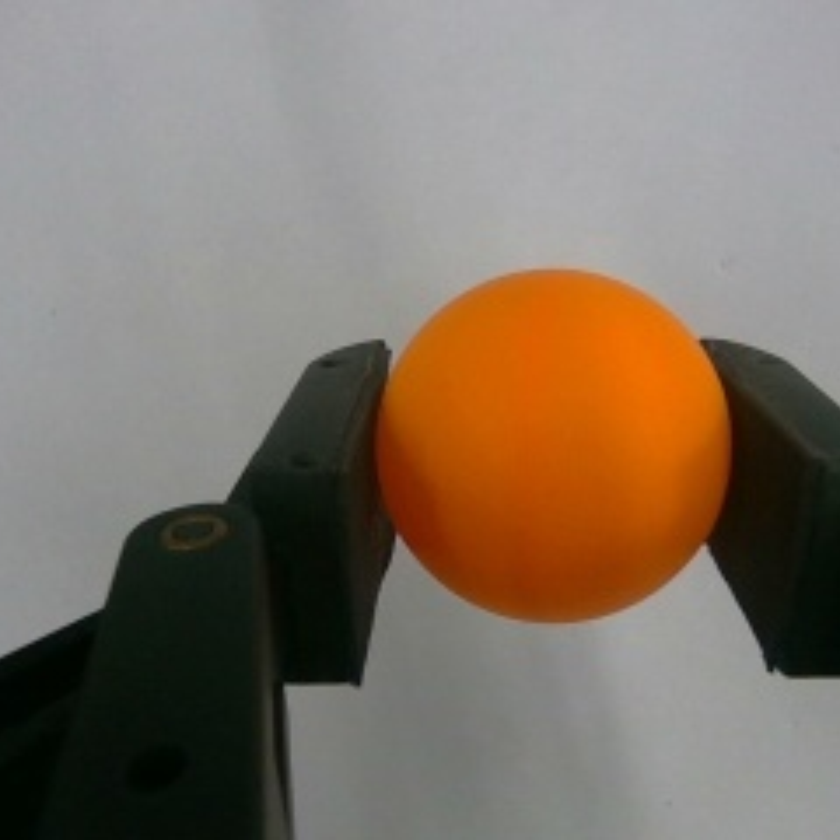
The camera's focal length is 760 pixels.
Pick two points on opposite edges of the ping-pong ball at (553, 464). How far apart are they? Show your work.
Actual size ~ 4.3 cm
Edge pixels: (553, 271), (553, 621)
Size in pixels = 621 - 271 = 350 px
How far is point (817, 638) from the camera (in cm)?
8.3
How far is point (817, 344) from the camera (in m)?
0.19
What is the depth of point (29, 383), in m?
0.21
